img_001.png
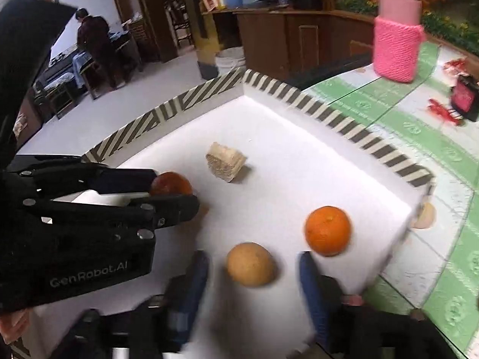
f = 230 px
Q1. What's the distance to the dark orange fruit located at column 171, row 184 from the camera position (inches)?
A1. 6.1 inches

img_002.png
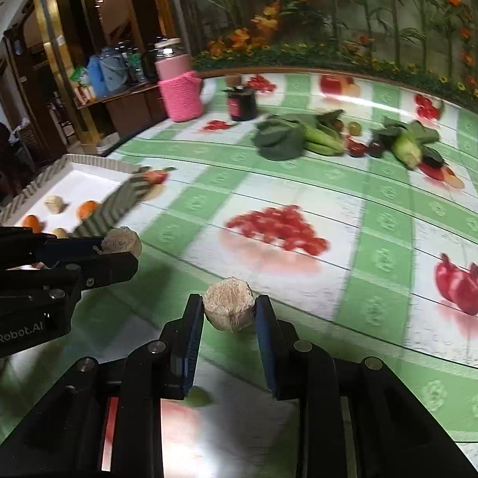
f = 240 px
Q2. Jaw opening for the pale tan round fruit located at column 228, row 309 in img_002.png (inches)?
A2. 1.0 inches

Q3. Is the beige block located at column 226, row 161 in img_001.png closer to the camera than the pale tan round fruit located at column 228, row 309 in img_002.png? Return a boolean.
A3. False

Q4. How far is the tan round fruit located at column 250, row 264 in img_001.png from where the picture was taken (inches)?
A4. 4.9 inches

